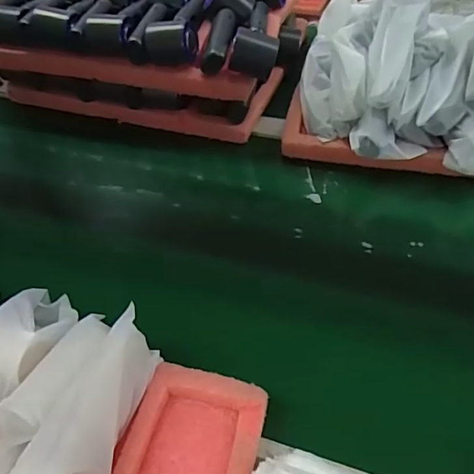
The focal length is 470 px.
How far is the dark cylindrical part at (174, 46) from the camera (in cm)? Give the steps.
Edge pixels: (144, 43), (198, 43)
Actual size: about 7.2 cm
Size in pixels = 198 - 144 = 54 px
Distance = focal length * actual size / size in pixels = 470 * 7.2 / 54 = 62.7 cm
